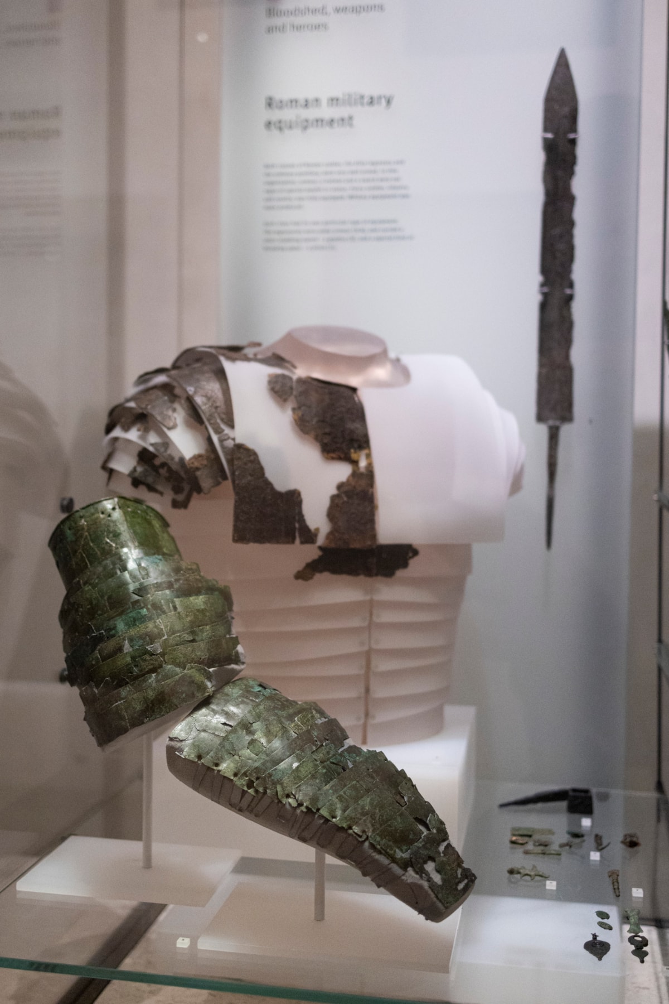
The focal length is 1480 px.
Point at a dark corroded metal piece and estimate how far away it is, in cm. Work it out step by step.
Pixel: (557, 266)
Endpoints: (549, 547), (561, 49)
Span in the image = √((561 − 549)² + (547 − 49)²) = 498 px
True span ≈ 63.6 cm
Depth = focal length × true span / span in the image = 1480 × 63.6 / 498 = 189.0 cm
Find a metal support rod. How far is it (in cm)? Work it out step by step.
Pixel: (148, 800)
Endpoints: (146, 868), (149, 732)
Span in the image = √((149 − 146)² + (868 − 732)²) = 136 px
True span ≈ 13.9 cm
Depth = focal length × true span / span in the image = 1480 × 13.9 / 136 = 151.3 cm
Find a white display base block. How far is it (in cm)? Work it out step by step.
Pixel: (418, 762)
Endpoints: (154, 825), (473, 765)
Span in the image = √((473 − 154)² + (825 − 765)²) = 325 px
True span ≈ 36.6 cm
Depth = focal length × true span / span in the image = 1480 × 36.6 / 325 = 166.7 cm
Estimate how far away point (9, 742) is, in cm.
162.6
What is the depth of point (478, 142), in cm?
186.5
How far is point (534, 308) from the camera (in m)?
1.918
